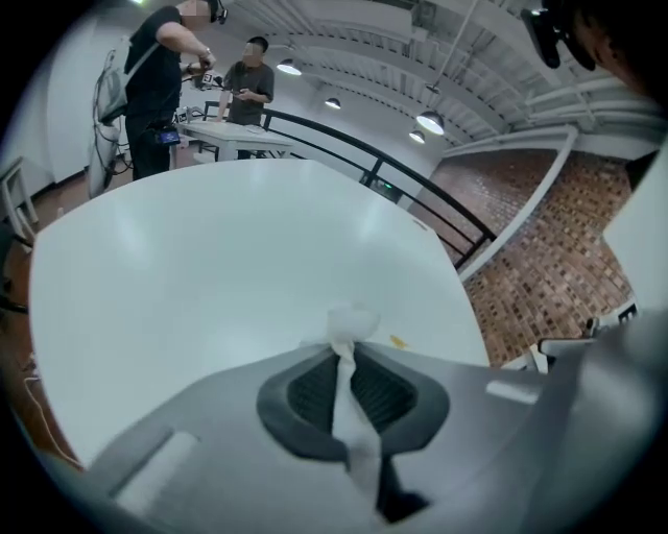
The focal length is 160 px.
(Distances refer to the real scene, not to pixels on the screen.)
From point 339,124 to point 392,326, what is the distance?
18.746ft

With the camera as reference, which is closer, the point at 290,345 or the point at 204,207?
the point at 290,345

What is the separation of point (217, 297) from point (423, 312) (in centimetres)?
21.0

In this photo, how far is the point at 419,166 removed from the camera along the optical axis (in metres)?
4.10

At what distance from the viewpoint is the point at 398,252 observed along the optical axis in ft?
0.86

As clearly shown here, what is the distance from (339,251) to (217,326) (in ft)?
0.47

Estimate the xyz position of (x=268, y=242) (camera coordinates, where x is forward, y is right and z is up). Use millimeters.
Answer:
(149, -69, 23)

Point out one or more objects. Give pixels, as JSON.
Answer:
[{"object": "red brick wall", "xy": [543, 251]}, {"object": "crumpled white paper tissue", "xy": [352, 322]}]

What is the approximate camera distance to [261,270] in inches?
4.85

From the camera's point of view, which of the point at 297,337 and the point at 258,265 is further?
the point at 258,265

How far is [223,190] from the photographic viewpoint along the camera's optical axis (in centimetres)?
17.4

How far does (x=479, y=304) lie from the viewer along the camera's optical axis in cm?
118.5

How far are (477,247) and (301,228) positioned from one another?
1.96 meters

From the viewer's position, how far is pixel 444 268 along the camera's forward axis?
319 mm

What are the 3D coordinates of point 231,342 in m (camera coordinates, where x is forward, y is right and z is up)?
(0.078, -0.064, -0.046)

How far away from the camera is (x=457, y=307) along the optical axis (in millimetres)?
225

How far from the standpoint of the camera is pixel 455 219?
218.2 cm

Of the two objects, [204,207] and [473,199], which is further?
[473,199]
